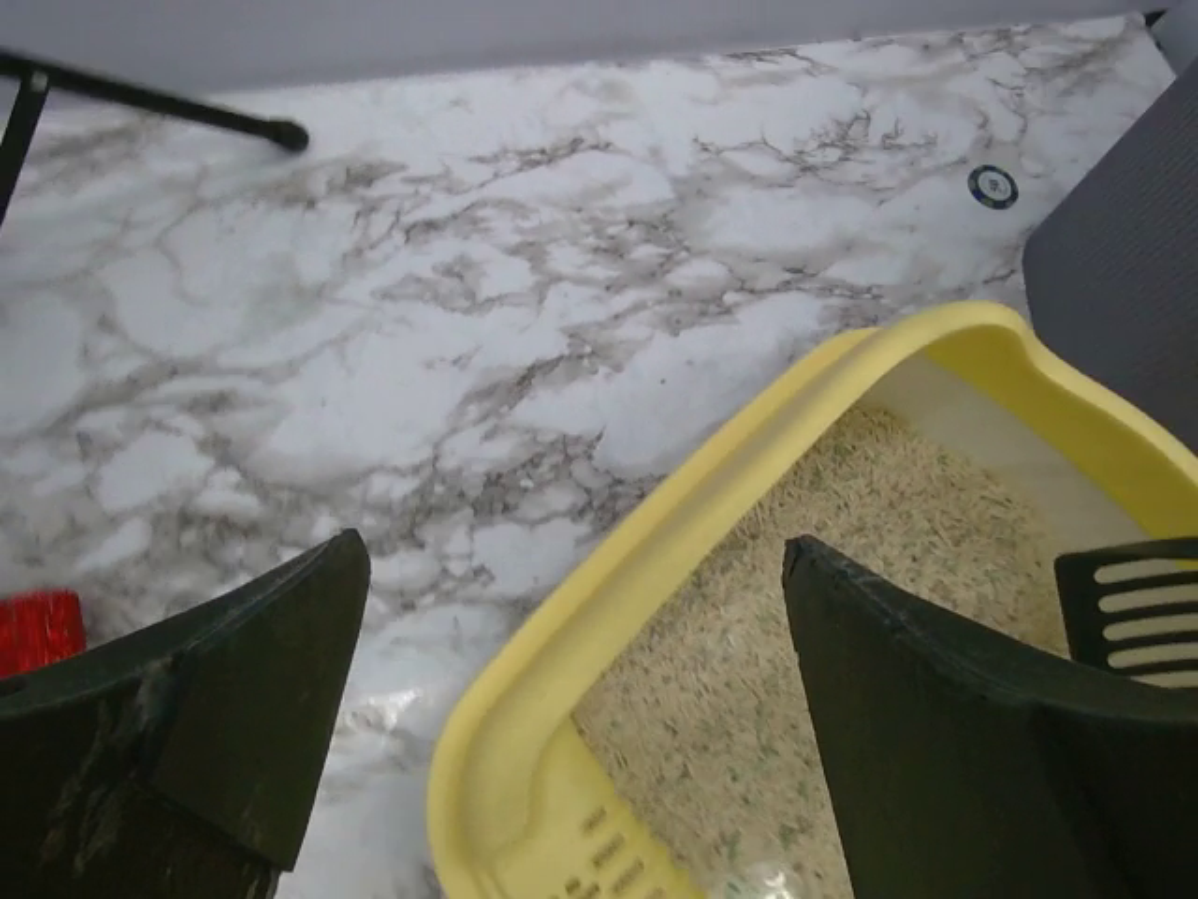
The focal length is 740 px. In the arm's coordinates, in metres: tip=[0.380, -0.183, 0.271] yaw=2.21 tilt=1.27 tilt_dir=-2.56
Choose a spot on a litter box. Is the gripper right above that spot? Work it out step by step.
Litter box: at (530, 823)
Going straight down, the gripper lands at: (516, 657)
Error right in the picture ≈ 0.006 m
Error up in the picture ≈ -0.062 m
Picture right, in the arm's axes = (cos(yaw), sin(yaw)) = (cos(2.21), sin(2.21)) = (-0.597, 0.803)
Picture up, in the arm's axes = (-sin(yaw), cos(yaw)) = (-0.803, -0.597)
Move = error right * picture right + error up * picture up = 0.006 * (-0.597, 0.803) + (-0.062) * (-0.803, -0.597) = (0.046, 0.042) m
New position = tip + move = (0.380, -0.183) + (0.046, 0.042) = (0.426, -0.141) m
Length of the move = sqrt(0.046^2 + 0.042^2) = 0.062 m
Lined up (within 0.02 m)? 0.062 >= 0.02, so no
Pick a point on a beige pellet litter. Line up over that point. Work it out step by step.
Beige pellet litter: at (697, 722)
Going straight down, the gripper lands at: (516, 657)
Error right in the picture ≈ 0.099 m
Error up in the picture ≈ -0.023 m
Picture right, in the arm's axes = (cos(yaw), sin(yaw)) = (cos(2.21), sin(2.21)) = (-0.597, 0.803)
Picture up, in the arm's axes = (-sin(yaw), cos(yaw)) = (-0.803, -0.597)
Move = error right * picture right + error up * picture up = 0.099 * (-0.597, 0.803) + (-0.023) * (-0.803, -0.597) = (-0.041, 0.093) m
New position = tip + move = (0.380, -0.183) + (-0.041, 0.093) = (0.339, -0.090) m
Length of the move = sqrt((-0.041)^2 + 0.093^2) = 0.102 m
Lined up to begin with (within 0.02 m)? 0.102 >= 0.02, so no
